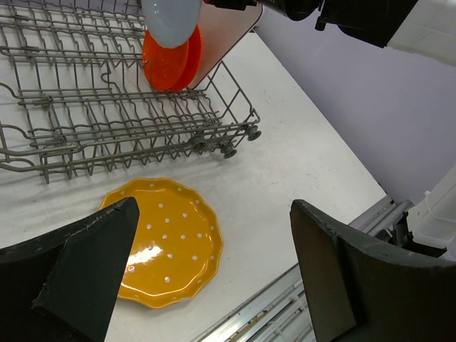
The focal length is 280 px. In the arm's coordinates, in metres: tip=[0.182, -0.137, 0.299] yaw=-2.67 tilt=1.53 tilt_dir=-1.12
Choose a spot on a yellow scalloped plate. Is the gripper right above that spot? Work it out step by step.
Yellow scalloped plate: at (178, 244)
Spot straight below the gripper: (122, 307)
Offset right in the image ≈ 0.062 m
Offset up in the image ≈ 0.094 m
Image right, in the arm's axes = (cos(yaw), sin(yaw)) = (cos(-2.67), sin(-2.67)) = (-0.891, -0.454)
Image up, in the arm's axes = (-sin(yaw), cos(yaw)) = (0.454, -0.891)
Move = offset right · image right + offset up · image up = 0.062 · (-0.891, -0.454) + 0.094 · (0.454, -0.891) = (-0.013, -0.112) m
Target = tip + move = (0.182, -0.137) + (-0.013, -0.112) = (0.169, -0.249) m
Length of the move = √((-0.013)² + (-0.112)²) = 0.113 m
Lined up (within 0.02 m)? 0.113 ≥ 0.02, so no
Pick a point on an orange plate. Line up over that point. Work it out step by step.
Orange plate: at (195, 43)
Spot straight below the gripper: (122, 307)
Offset right in the image ≈ 0.015 m
Offset up in the image ≈ 0.426 m
Image right, in the arm's axes = (cos(yaw), sin(yaw)) = (cos(-2.67), sin(-2.67)) = (-0.891, -0.454)
Image up, in the arm's axes = (-sin(yaw), cos(yaw)) = (0.454, -0.891)
Move = offset right · image right + offset up · image up = 0.015 · (-0.891, -0.454) + 0.426 · (0.454, -0.891) = (0.180, -0.386) m
Target = tip + move = (0.182, -0.137) + (0.180, -0.386) = (0.362, -0.523) m
Length of the move = √(0.180² + (-0.386)²) = 0.426 m
Lined up already (within 0.02 m)? 0.426 ≥ 0.02, so no
